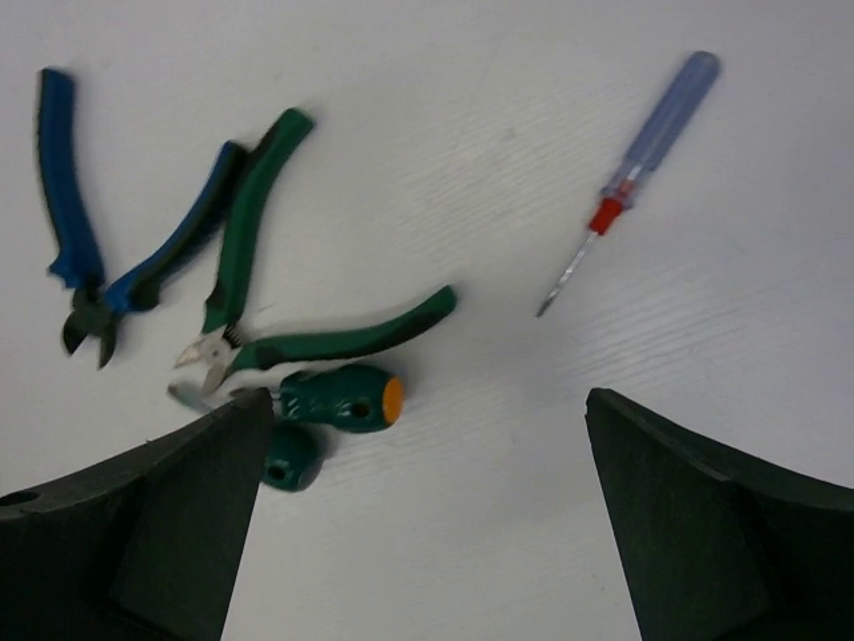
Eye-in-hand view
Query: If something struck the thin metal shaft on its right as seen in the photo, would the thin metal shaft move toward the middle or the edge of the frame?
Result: The middle
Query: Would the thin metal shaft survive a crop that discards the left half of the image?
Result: Yes
